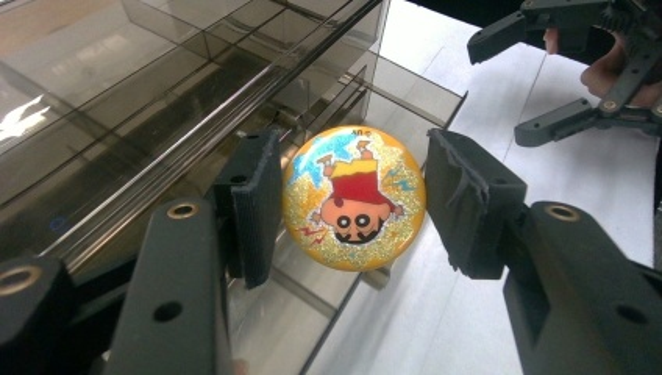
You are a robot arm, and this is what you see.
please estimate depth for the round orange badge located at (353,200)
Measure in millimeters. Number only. 94
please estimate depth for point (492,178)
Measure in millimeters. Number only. 80
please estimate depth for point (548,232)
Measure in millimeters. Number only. 69
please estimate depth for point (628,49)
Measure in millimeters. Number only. 210
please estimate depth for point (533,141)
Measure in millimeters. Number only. 213
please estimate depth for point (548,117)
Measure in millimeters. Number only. 204
